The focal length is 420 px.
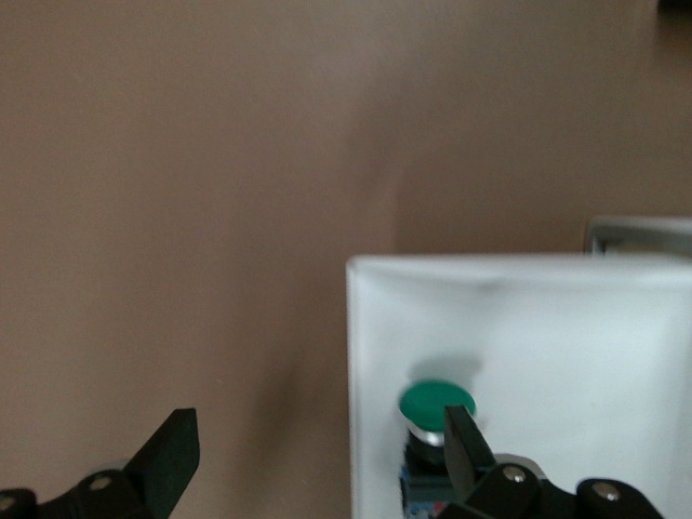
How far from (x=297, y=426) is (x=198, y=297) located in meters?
0.128

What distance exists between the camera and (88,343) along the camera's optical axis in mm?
324

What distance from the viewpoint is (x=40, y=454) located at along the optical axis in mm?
346

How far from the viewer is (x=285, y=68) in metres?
0.279

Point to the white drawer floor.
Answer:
(561, 335)

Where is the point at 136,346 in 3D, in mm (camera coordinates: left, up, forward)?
(165, -66, 323)

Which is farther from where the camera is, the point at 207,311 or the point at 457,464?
the point at 207,311

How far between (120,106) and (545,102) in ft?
0.952

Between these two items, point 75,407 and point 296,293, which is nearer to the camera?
point 296,293

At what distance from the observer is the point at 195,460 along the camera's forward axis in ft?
0.478

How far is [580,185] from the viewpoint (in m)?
0.285

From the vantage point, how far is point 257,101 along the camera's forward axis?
0.933 ft

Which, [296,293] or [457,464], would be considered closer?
[457,464]

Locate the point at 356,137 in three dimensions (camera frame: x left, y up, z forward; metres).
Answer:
(-0.005, 0.085, 0.287)

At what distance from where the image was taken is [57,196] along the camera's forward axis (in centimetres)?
30.4

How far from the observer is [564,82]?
27.3 centimetres

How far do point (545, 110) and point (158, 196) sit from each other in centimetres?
27.5

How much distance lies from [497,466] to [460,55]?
25.2 centimetres
